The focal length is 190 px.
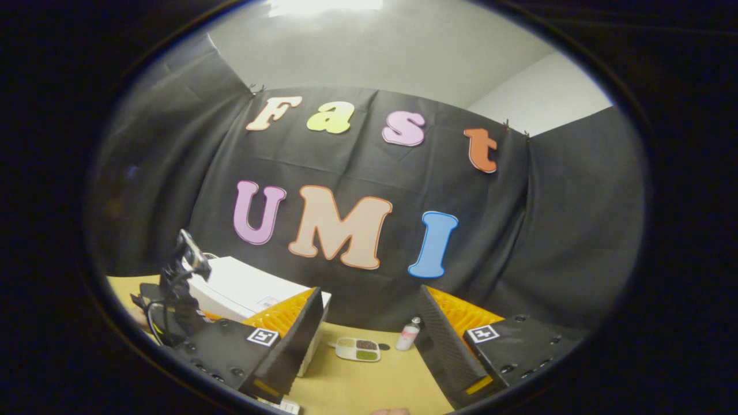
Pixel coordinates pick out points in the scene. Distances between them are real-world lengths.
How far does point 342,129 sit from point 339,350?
3.373ft

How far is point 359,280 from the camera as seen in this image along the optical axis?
0.68 metres

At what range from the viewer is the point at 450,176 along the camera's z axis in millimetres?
709

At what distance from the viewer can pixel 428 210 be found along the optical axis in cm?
70.4

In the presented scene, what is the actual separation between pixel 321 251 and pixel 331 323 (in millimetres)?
400

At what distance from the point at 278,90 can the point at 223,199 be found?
801 millimetres

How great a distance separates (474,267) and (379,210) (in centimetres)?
49.7

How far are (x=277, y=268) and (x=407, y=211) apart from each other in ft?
1.99

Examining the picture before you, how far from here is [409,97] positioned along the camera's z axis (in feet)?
2.54

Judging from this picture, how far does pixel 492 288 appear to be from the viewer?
665 mm

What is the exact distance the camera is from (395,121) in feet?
2.45

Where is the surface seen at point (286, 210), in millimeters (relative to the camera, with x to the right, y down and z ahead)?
(-341, -4, 702)

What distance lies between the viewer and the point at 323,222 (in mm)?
694

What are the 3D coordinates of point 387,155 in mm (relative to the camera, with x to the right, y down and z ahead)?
(73, -262, 730)

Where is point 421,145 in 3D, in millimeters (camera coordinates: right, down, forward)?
(225, -326, 733)

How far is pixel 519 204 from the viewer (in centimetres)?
66.6

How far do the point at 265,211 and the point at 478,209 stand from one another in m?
0.92

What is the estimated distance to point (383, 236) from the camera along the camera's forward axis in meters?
0.69
